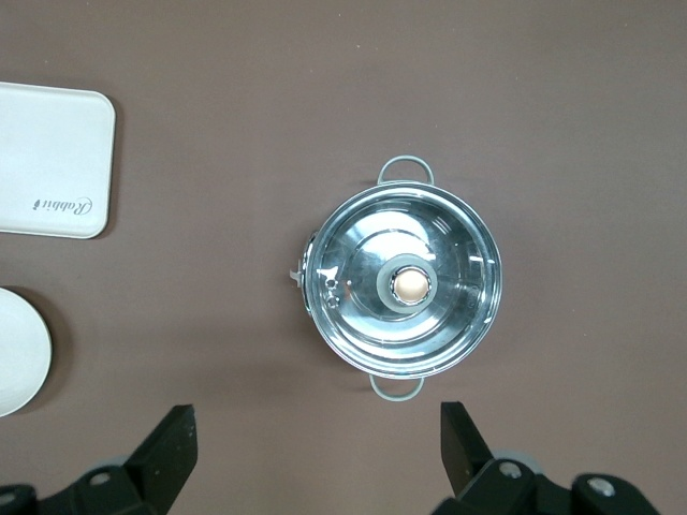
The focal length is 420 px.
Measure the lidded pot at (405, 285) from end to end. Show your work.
True size ≈ 23.8 cm
Edges: (333, 349), (472, 210)
Size in pixels = sqrt((472 - 333)^2 + (349 - 210)^2) = 197 px
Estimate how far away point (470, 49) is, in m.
0.630
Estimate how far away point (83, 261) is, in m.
0.627
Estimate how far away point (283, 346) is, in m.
0.637
